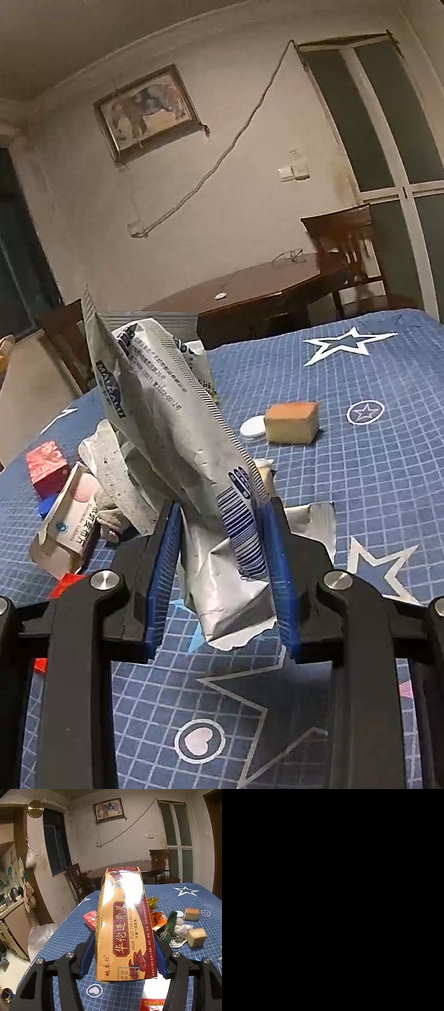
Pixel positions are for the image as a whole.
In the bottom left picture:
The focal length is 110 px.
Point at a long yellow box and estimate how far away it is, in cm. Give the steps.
Position in the image: (125, 924)
Opposite edges: (96, 925), (150, 923)
Apparent size = √((150 - 96)² + (925 - 923)²) = 54 px
Real size ≈ 5.2 cm
Distance = focal length × real size / apparent size = 110 × 5.2 / 54 = 10.6 cm
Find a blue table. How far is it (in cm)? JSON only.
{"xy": [203, 900], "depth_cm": 40.9}
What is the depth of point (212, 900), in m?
0.387
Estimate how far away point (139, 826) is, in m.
1.742
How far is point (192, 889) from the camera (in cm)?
53.3
